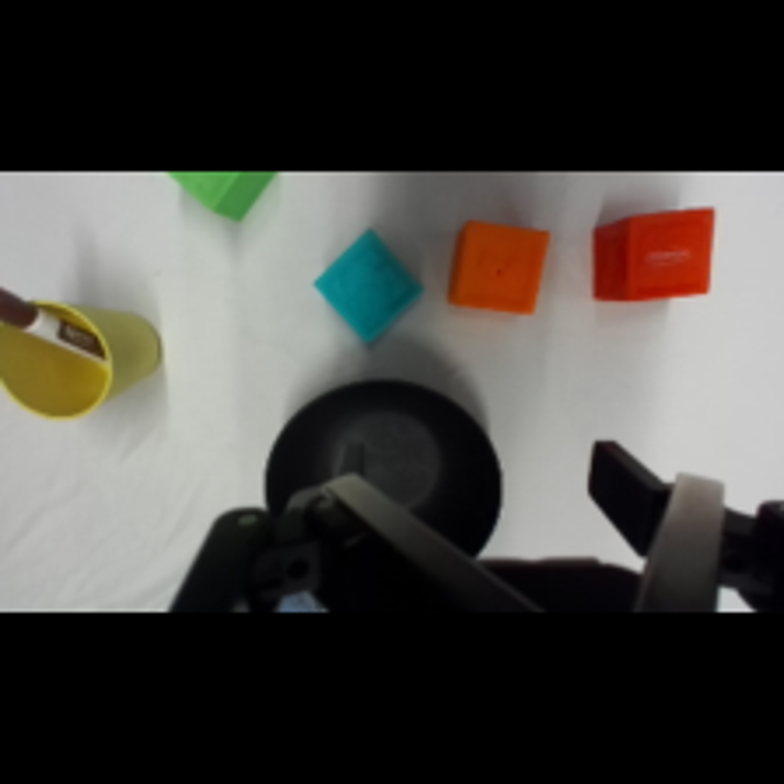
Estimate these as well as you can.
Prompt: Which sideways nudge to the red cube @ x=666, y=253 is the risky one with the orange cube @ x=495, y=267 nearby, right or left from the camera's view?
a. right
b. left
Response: b

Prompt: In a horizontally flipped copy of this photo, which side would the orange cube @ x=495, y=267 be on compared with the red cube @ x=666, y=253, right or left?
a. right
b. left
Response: a

